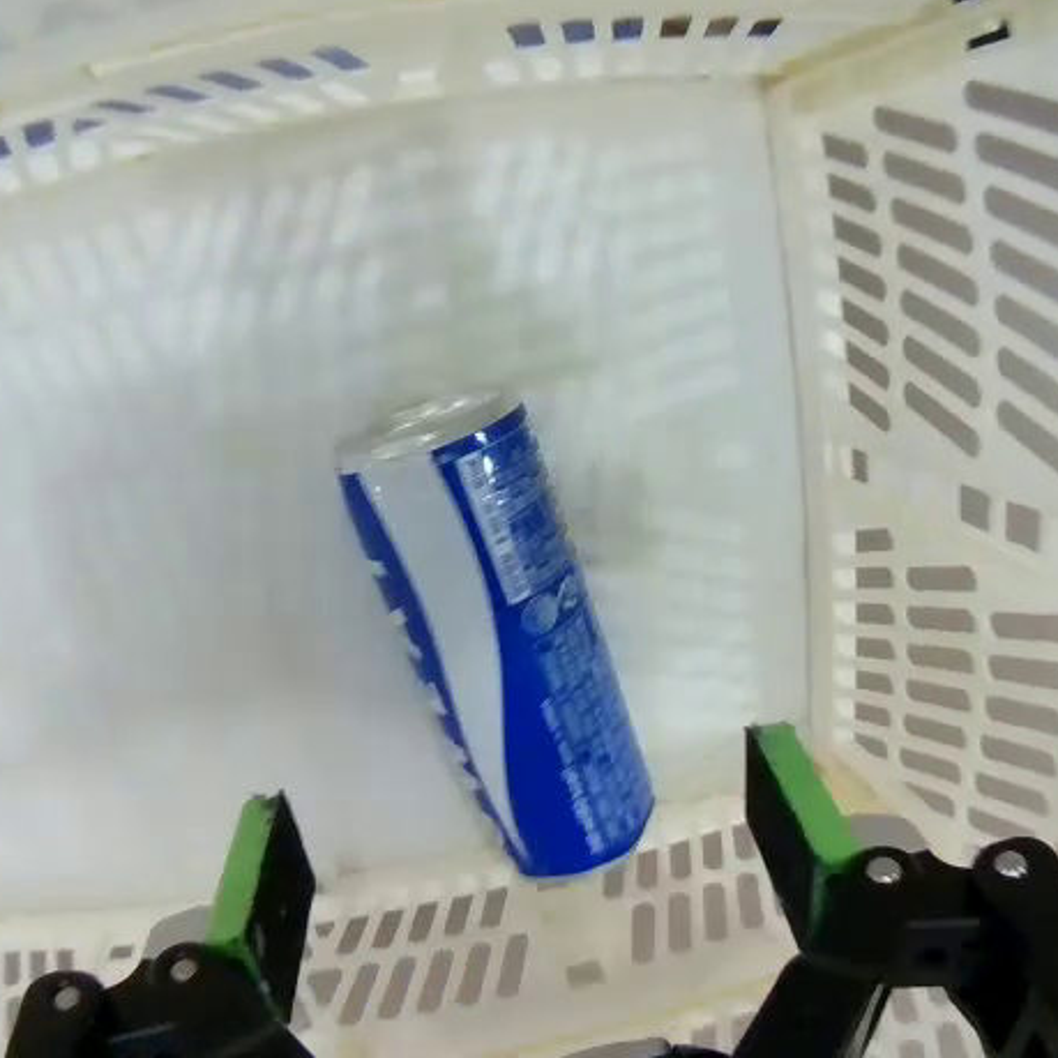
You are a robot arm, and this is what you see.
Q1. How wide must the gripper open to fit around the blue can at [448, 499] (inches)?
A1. 2.0 in

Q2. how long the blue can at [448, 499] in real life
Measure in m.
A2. 0.143 m

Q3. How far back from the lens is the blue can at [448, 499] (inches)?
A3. 7.8 in

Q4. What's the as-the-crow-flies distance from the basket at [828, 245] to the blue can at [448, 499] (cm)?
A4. 12.4 cm

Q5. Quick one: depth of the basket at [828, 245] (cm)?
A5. 20.4 cm

